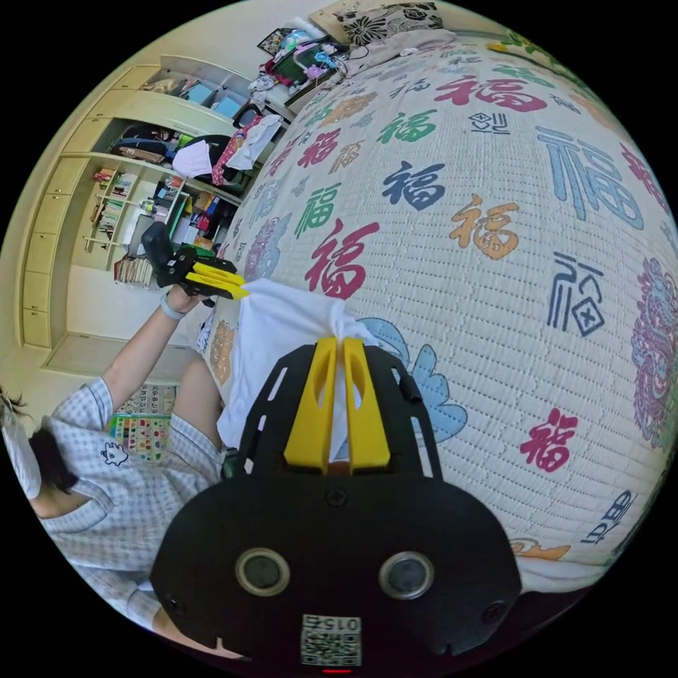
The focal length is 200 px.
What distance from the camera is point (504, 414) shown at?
0.088 m

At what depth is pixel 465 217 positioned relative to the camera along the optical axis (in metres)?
0.110

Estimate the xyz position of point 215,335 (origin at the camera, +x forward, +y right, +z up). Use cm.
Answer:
(43.2, -30.3, 2.1)

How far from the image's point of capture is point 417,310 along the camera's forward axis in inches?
5.23

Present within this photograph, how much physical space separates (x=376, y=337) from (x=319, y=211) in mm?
187

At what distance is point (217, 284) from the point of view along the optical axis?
0.755 feet

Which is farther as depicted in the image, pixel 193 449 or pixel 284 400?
pixel 193 449

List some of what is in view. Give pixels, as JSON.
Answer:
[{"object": "shelves", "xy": [134, 204]}]

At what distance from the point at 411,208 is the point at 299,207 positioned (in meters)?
0.195

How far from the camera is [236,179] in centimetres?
77.4

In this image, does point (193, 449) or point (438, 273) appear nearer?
point (438, 273)

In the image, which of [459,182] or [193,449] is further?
[193,449]

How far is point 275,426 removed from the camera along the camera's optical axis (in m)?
0.068

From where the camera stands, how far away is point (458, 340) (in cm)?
11.3

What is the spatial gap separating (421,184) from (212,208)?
184.0 centimetres

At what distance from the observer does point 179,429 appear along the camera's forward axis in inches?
14.16

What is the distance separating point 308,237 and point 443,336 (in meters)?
0.201

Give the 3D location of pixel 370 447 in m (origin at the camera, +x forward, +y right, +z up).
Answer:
(0.062, 0.011, -0.035)
